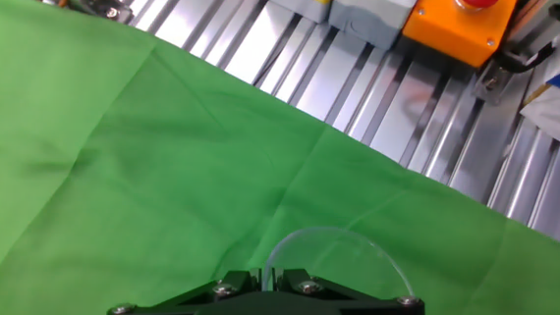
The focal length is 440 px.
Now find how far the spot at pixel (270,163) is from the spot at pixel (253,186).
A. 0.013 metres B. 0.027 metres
B.

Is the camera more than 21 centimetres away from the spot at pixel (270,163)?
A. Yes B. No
A.

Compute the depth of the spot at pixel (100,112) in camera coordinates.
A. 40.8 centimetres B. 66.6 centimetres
A.

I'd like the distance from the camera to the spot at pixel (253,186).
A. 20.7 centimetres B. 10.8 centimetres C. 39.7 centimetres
C.

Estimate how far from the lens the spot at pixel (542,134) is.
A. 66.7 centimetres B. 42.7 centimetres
B.

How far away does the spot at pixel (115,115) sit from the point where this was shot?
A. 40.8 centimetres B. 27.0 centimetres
A.

